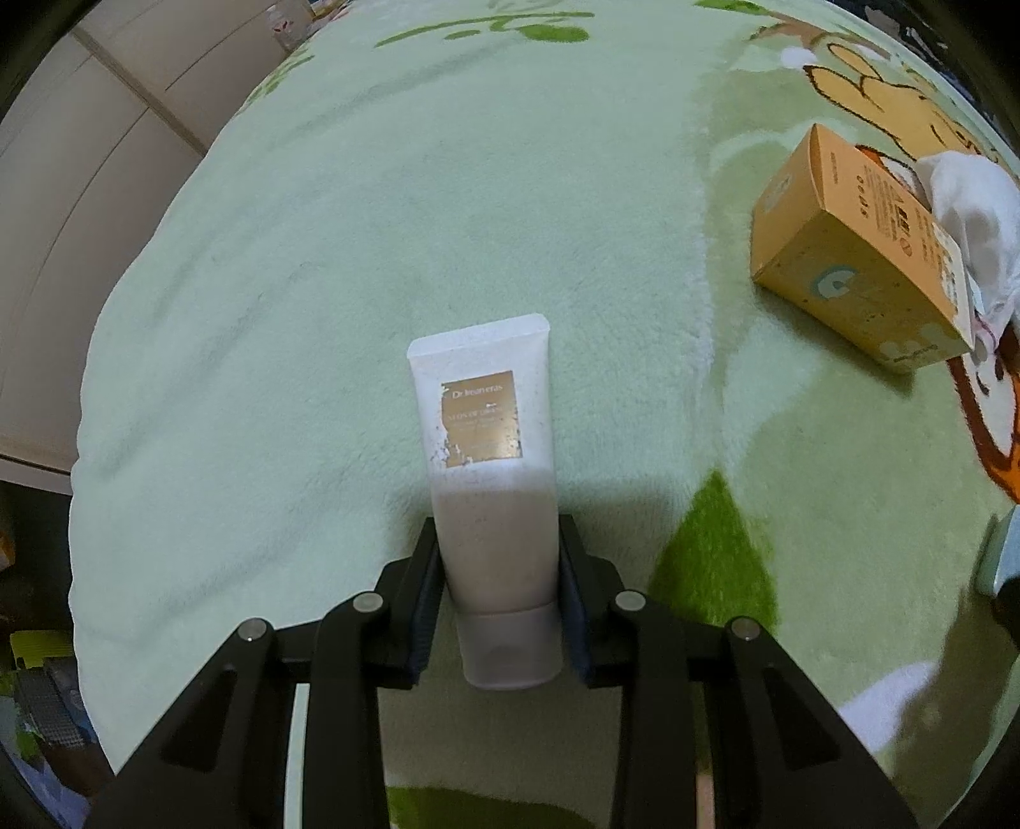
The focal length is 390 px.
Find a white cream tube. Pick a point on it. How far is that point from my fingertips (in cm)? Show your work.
Where the fingertips would meet: pixel (499, 528), depth ≈ 13.1 cm
White cream tube: pixel (488, 434), depth ≈ 9.5 cm
Forward = object depth - fingertip depth = 9.5 - 13.1 = -3.6 cm
Right of the fingertips ≈ -0.2 cm
Down from the fingertips ≈ -3.3 cm
Total distance = sqrt(forward^2 + right^2 + down^2) = sqrt((-3.6)^2 + (-0.2)^2 + (-3.3)^2) = 4.9 cm
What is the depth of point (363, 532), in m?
0.101
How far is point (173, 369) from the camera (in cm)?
13.7
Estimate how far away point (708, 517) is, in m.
0.086
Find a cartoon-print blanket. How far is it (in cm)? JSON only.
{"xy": [447, 224], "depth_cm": 11.7}
